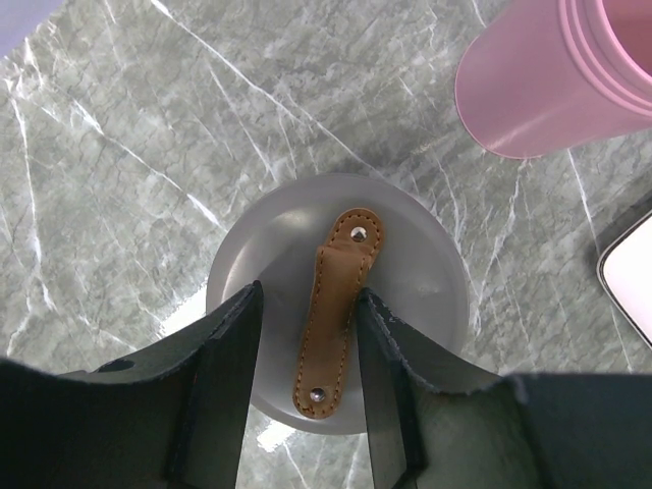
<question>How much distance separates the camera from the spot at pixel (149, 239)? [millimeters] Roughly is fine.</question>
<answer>In this image, the depth of the spot at pixel (149, 239) is roughly 310 millimeters.</answer>
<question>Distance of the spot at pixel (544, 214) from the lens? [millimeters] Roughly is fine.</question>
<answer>The estimated depth of the spot at pixel (544, 214) from the camera is 314 millimeters.</answer>
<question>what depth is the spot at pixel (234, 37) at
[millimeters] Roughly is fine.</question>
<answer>The spot at pixel (234, 37) appears at a camera distance of 298 millimeters.</answer>
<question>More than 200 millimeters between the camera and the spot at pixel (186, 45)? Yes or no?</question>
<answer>Yes.</answer>
